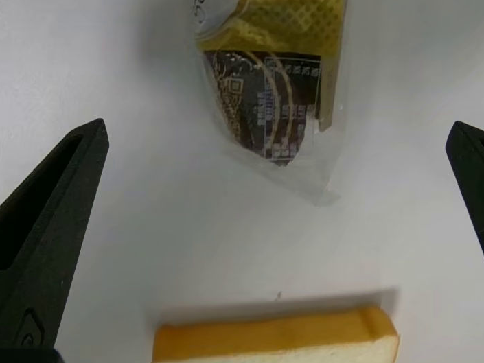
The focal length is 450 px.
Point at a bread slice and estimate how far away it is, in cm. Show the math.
Pixel: (317, 353)
Endpoints: (154, 349), (397, 349)
Size in pixels = 397 − 154 = 243 px
Real size ≈ 11.0 cm
Depth = focal length × real size ÷ size in pixels = 450 × 11.0 ÷ 243 = 20.4 cm
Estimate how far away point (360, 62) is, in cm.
16.3
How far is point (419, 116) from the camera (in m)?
0.177
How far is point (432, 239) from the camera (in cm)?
20.7
